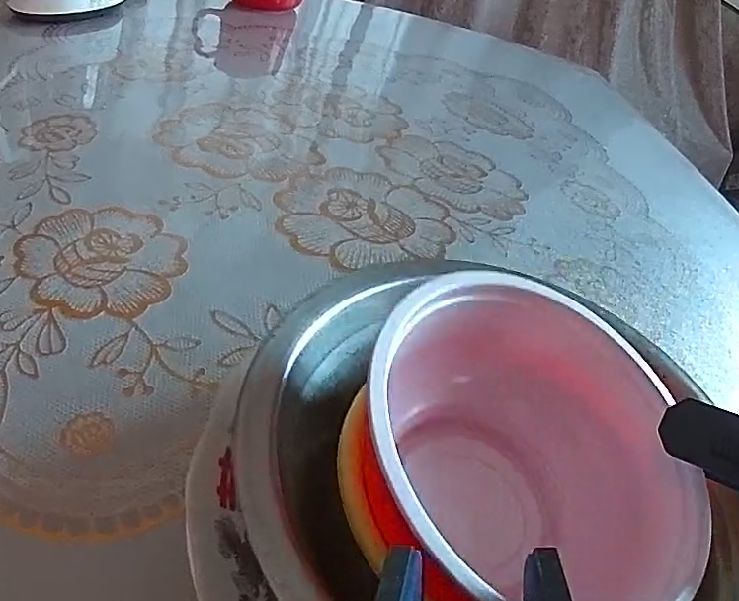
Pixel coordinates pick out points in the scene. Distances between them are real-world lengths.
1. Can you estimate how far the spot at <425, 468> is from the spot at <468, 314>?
4.6 cm.
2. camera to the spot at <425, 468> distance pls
16.7 cm.
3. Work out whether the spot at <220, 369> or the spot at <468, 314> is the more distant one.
The spot at <220, 369>.
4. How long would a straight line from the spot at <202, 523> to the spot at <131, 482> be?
6.0 cm.
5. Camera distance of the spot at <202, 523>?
15.3 cm.
